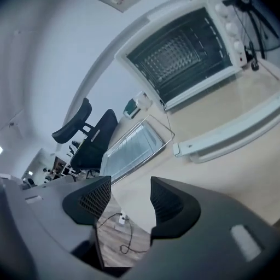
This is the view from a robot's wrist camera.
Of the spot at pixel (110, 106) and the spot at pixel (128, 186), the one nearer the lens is the spot at pixel (128, 186).
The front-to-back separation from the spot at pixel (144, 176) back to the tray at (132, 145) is 123 mm.
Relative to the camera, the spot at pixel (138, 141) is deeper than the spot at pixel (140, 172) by 94 mm.
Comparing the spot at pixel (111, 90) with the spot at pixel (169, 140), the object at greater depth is the spot at pixel (111, 90).
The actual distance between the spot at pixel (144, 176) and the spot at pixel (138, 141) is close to 149 mm.
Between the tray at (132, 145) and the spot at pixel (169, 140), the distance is 162 mm.
